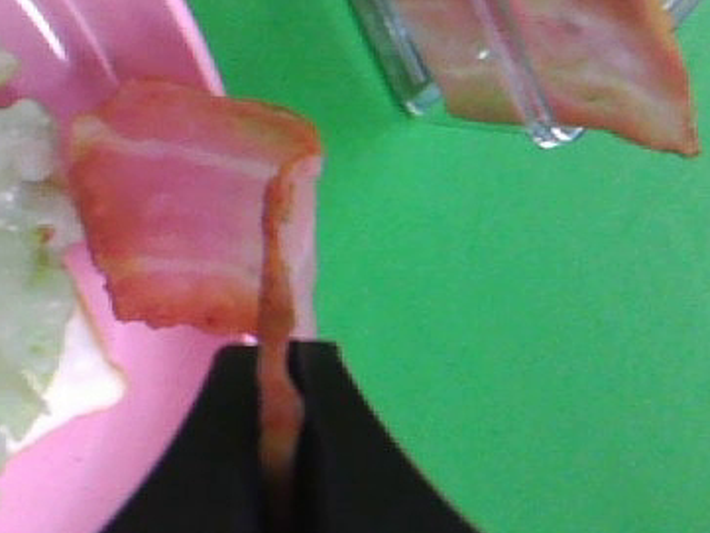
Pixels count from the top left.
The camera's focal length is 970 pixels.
Between the spot at pixel [705, 219] and the spot at pixel [461, 48], the more distant from the lens is the spot at pixel [705, 219].
In camera coordinates, the spot at pixel [366, 59] has a depth of 26 cm.
The estimated distance from the spot at pixel [514, 24] to the spot at pixel [461, 48] is 2 cm.
The range from the camera to the spot at pixel [514, 24] is 22 cm.
